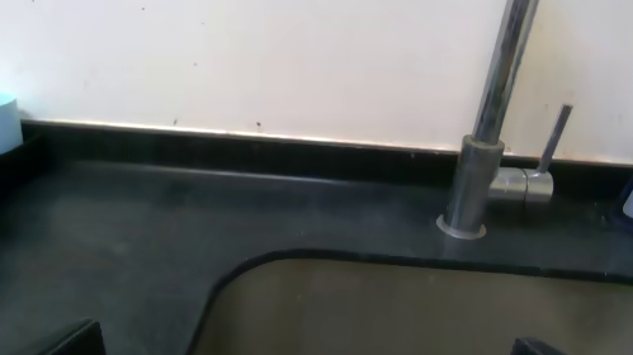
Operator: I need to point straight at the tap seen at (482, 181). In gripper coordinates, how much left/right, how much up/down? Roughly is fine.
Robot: right: 16 cm; down: 9 cm
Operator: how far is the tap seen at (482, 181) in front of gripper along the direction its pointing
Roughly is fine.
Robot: 27 cm
